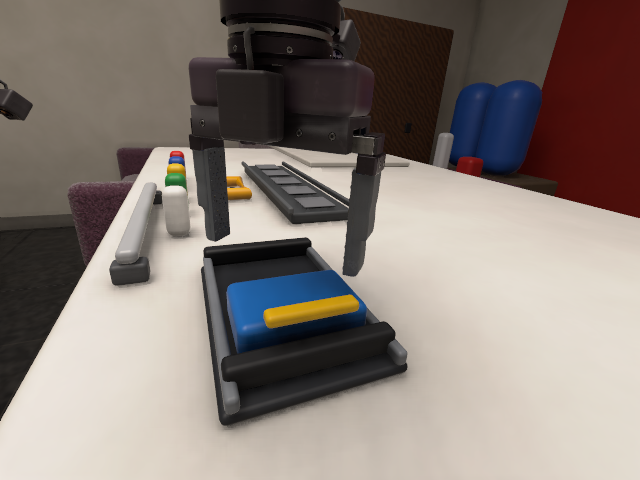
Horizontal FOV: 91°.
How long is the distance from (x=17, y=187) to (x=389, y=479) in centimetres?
293.6

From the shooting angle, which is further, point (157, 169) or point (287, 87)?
point (157, 169)

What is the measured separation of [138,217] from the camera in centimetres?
35.2

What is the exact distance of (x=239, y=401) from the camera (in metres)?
0.16

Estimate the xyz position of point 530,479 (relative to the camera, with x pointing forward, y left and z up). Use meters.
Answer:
(0.150, -0.101, -0.115)

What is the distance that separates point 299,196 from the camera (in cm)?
54.2

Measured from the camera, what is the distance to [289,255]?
0.34 metres

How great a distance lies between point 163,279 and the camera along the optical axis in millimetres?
298

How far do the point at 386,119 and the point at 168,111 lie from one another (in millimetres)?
1651

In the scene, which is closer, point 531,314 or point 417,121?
point 531,314

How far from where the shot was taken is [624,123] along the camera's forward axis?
2.02 meters

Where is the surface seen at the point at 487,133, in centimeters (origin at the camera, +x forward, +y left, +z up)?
(213.5, -114.1, 72.5)

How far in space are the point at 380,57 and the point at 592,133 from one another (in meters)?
1.58

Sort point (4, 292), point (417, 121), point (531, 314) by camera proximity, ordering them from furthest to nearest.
point (417, 121) > point (4, 292) > point (531, 314)

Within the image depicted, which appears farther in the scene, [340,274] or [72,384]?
[340,274]

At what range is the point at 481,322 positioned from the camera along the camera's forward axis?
26.5 centimetres

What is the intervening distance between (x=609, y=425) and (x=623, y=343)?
106mm

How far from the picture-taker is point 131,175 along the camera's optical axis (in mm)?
2161

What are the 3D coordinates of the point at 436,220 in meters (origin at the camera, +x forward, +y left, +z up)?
(0.523, -0.194, 0.033)

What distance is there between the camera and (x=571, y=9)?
223.6 cm

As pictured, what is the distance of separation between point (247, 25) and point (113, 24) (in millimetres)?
2593

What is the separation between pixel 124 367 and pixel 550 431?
0.25 meters

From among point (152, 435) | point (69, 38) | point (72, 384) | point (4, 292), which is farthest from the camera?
point (69, 38)
